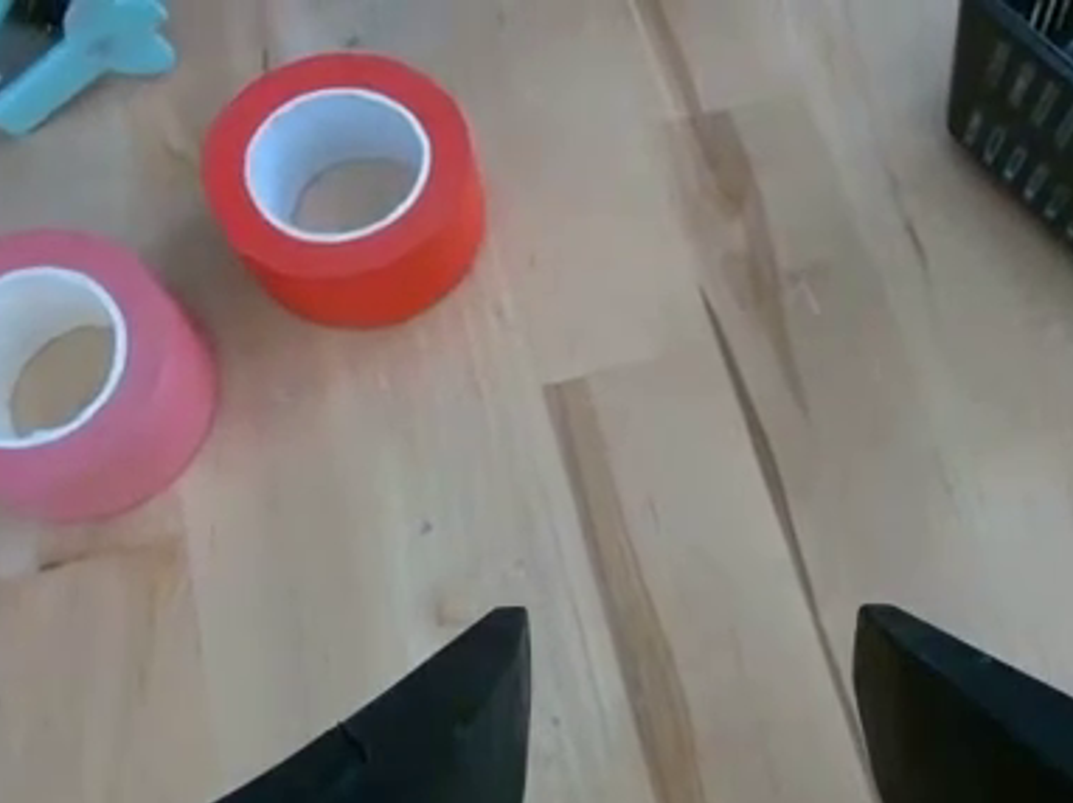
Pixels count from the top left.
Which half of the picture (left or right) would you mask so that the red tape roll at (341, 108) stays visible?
right
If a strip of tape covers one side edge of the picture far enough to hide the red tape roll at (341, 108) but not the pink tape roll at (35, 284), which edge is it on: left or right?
right
